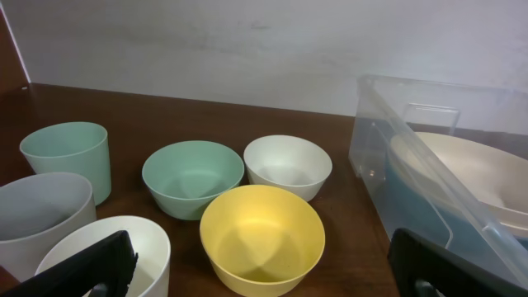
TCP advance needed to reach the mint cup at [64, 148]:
8.2 inches
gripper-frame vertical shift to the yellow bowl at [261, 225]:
5.6 inches down
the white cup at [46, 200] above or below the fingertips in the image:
above
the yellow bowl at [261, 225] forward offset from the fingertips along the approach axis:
6.6 inches
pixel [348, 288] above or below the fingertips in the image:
below
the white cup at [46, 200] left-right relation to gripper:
left
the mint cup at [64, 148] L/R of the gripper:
left
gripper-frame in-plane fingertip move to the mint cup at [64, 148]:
9.3 inches left and 2.5 inches down
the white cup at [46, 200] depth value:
9.4 inches
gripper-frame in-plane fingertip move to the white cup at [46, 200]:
7.7 inches left and 2.9 inches down
